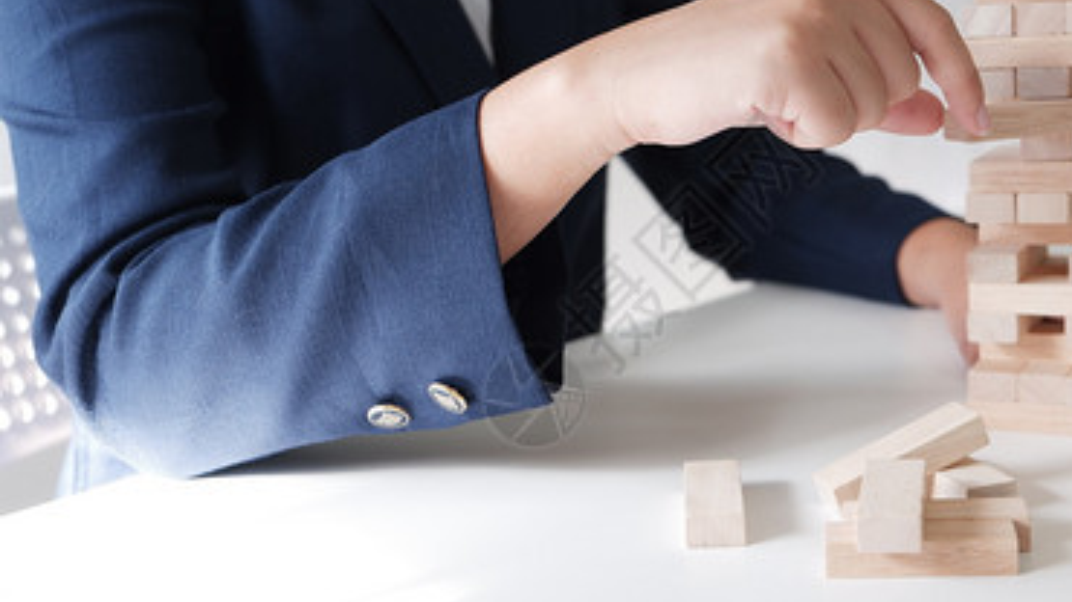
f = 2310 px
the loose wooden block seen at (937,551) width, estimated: 20 mm
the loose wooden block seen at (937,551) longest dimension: 68 mm
